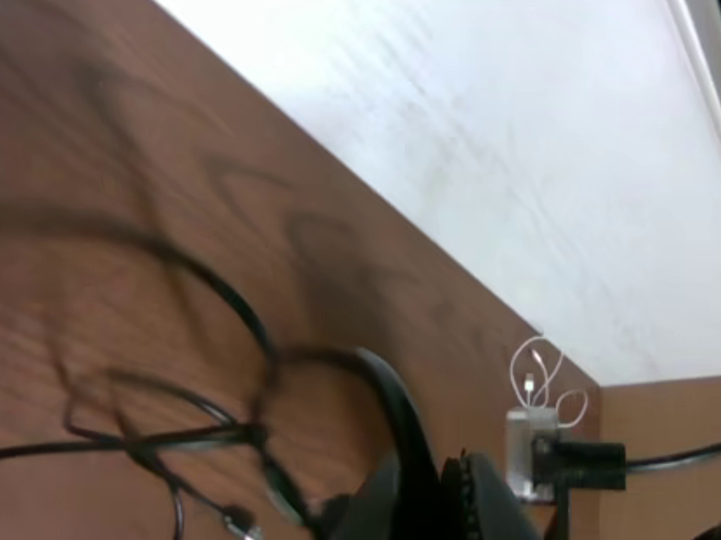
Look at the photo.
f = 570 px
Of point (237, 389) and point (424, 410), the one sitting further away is point (424, 410).
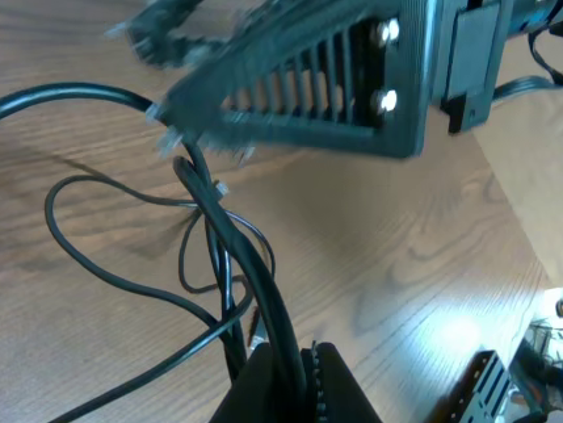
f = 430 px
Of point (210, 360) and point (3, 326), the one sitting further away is point (210, 360).
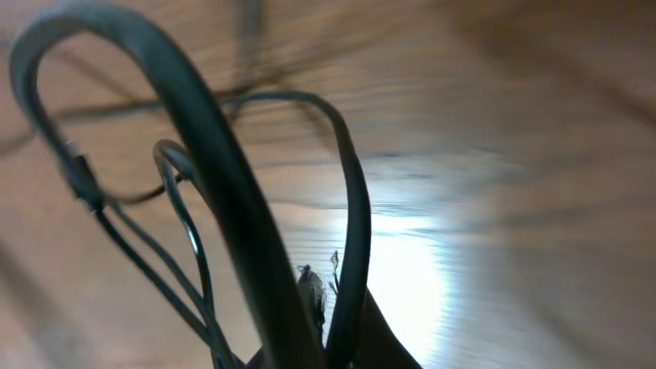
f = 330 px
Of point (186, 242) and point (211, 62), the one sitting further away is point (186, 242).
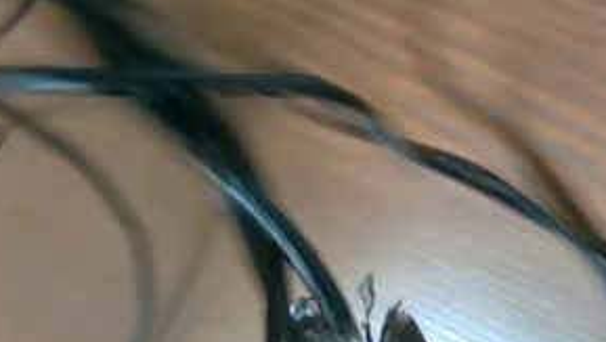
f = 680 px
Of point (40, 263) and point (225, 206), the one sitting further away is point (40, 263).
